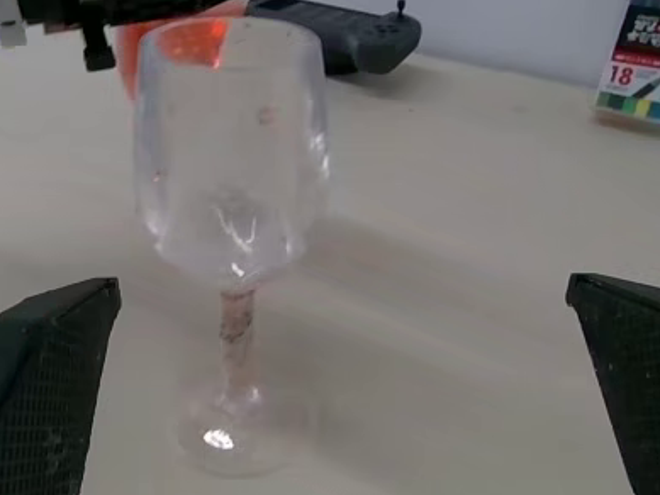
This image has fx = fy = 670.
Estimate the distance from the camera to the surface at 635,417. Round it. 4 in
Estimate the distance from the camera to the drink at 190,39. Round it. 9 in
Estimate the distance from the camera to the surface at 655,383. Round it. 3 in
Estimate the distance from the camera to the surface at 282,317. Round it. 14 in
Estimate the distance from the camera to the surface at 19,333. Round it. 3 in
